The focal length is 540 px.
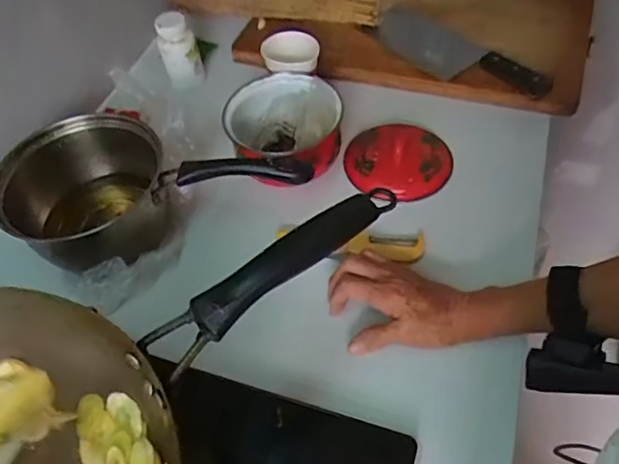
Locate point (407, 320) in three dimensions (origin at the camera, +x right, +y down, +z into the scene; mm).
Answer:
(88, 80, 482)

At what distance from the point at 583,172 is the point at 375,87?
2.022ft

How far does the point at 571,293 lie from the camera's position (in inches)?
16.82

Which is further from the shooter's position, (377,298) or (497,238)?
(497,238)

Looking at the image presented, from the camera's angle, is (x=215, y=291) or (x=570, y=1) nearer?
(x=215, y=291)

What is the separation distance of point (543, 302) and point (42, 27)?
67.1cm

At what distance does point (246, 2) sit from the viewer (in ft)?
2.72

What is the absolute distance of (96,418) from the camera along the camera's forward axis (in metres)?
0.40

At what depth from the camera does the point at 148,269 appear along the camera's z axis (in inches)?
23.23

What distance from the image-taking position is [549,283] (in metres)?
0.43

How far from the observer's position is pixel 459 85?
28.20 inches

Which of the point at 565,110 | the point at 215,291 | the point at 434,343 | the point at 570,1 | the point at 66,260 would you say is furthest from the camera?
the point at 570,1

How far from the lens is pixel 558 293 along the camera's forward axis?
432 mm

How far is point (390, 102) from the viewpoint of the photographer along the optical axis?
2.514 ft

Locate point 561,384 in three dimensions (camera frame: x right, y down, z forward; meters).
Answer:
(0.199, 0.120, 0.424)

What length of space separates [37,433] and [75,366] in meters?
0.06

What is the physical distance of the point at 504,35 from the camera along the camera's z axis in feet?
2.96

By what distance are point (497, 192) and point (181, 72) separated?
55.5 cm

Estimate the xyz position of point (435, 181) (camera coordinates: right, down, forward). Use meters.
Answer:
(0.147, -0.058, 0.624)

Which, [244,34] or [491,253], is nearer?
[244,34]

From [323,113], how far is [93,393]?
382 millimetres

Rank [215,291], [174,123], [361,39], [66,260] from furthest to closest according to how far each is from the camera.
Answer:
1. [361,39]
2. [174,123]
3. [66,260]
4. [215,291]

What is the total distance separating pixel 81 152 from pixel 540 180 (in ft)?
2.31
